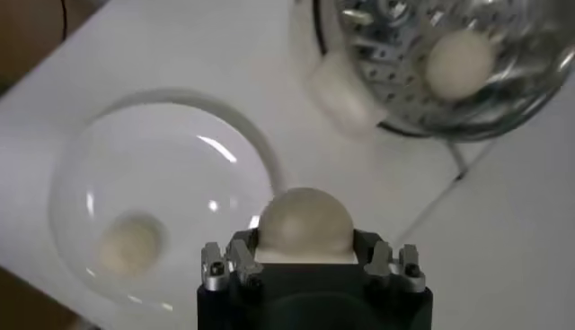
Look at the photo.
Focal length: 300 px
Give me the range from the camera to the surface at (349, 156).
=> 50.2 cm.
Checking: how far is the surface at (221, 219) from my camera right now?
=> 46.4 cm.
Who's closer to the camera, the surface at (42, 178) or the surface at (210, 295)?
=> The surface at (210, 295).
distance from camera to the surface at (279, 170)?
=> 47.8 cm.
